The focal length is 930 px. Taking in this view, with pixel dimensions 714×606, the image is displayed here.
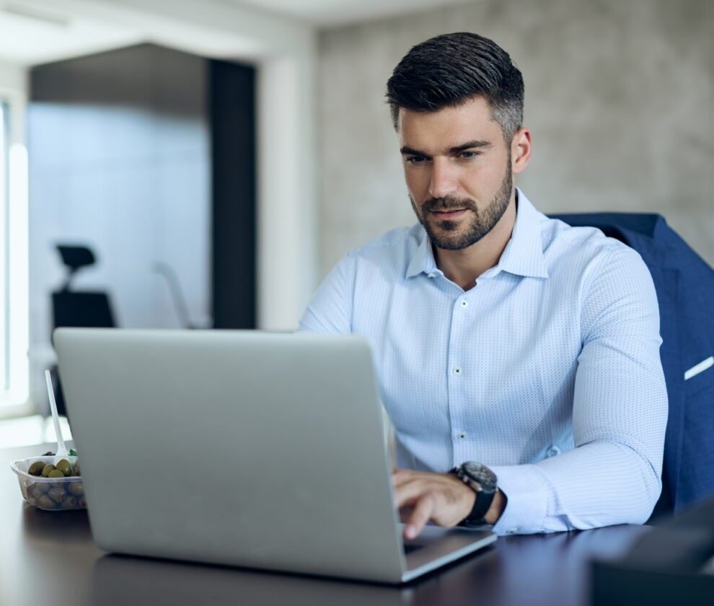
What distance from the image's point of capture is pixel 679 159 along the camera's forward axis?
499 centimetres

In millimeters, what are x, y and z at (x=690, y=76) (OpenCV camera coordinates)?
(1762, -1198, 4910)

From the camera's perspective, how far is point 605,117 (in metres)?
5.24

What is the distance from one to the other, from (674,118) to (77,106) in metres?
4.08

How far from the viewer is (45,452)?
1429mm

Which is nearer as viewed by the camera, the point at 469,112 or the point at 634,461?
the point at 634,461

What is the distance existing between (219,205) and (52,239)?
4.37 feet

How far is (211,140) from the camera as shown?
6.25 m

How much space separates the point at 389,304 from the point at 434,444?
265mm

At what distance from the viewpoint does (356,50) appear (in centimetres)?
630

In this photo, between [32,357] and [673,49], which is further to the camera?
[32,357]

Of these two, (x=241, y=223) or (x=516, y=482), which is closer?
(x=516, y=482)

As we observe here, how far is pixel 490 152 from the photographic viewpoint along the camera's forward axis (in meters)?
1.50

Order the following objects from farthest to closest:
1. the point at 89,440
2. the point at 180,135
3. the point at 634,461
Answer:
the point at 180,135 → the point at 634,461 → the point at 89,440

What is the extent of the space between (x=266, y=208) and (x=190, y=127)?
779 mm

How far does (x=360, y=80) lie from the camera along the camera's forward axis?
6316 mm

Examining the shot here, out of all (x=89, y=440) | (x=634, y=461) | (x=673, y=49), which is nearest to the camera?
(x=89, y=440)

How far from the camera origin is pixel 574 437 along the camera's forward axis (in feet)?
4.13

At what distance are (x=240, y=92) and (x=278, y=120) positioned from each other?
1.06 ft

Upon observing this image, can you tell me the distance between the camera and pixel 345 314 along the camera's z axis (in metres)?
1.69

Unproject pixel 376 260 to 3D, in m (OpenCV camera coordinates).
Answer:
(0.04, -0.08, 1.71)

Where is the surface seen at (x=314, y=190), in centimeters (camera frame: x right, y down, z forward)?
(-30, -79, 654)

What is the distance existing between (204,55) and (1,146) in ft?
5.63
